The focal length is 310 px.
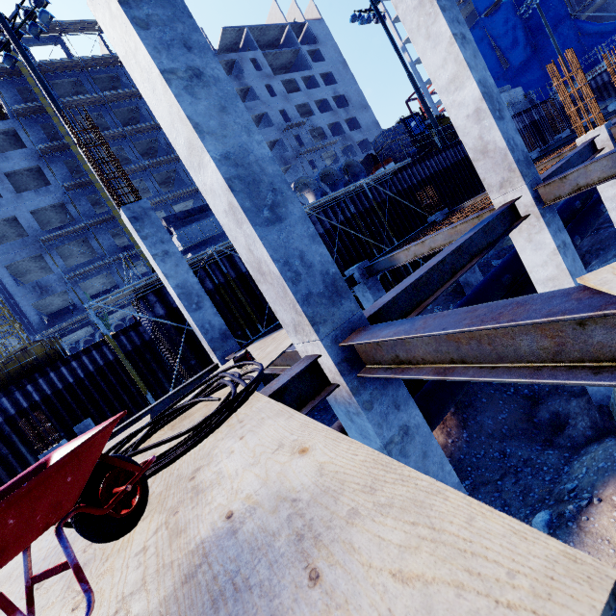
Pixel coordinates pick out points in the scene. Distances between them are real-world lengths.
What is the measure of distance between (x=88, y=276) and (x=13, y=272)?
7.60 meters

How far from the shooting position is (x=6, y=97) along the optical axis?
2977cm

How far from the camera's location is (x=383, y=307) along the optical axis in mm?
3727

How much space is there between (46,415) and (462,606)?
20.2m

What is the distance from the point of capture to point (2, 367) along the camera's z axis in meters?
16.0

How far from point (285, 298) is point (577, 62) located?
10.5m

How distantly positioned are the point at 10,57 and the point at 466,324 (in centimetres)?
1870

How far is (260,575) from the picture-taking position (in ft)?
2.89

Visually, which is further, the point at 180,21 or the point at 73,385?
the point at 73,385

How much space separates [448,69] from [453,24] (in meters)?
0.63

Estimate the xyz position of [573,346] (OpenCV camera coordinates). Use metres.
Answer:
(1.35, 0.20, 1.57)

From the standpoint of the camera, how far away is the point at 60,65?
103 feet

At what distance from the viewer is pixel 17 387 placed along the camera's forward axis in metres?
14.9

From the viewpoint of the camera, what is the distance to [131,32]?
2.69 metres

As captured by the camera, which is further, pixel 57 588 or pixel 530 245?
pixel 530 245

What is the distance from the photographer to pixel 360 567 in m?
0.74

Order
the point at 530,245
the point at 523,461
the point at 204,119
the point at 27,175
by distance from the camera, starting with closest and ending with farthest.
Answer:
the point at 204,119 → the point at 530,245 → the point at 523,461 → the point at 27,175

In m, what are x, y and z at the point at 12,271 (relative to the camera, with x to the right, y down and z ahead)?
(-29.08, -3.55, 30.27)

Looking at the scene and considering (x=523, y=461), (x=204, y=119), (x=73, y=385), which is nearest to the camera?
(x=204, y=119)

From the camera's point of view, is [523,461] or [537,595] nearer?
[537,595]

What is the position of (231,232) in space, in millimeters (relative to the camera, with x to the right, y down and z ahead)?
(-796, -786, 3205)

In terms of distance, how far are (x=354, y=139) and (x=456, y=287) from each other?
4544 cm

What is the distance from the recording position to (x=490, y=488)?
620 cm
